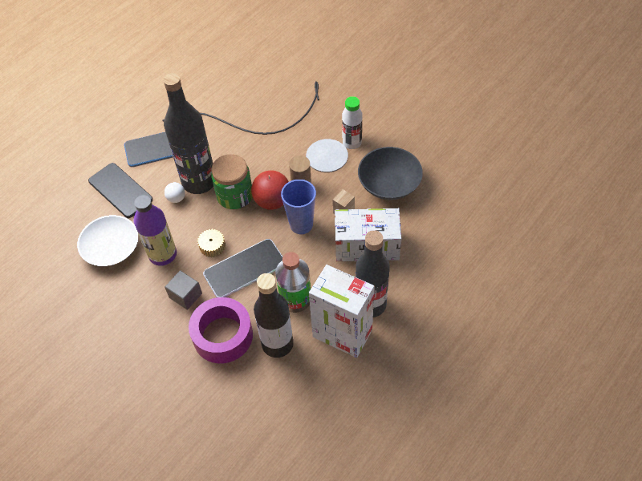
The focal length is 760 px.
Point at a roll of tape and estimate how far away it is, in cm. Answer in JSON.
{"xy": [212, 314], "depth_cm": 143.7}
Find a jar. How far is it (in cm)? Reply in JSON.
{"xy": [232, 181], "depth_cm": 151.8}
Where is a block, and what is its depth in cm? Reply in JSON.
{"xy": [183, 289], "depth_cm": 144.2}
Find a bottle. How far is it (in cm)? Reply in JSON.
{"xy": [375, 269], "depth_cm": 131.9}
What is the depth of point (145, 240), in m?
1.452
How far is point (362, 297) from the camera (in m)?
1.280
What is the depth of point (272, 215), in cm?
158.7
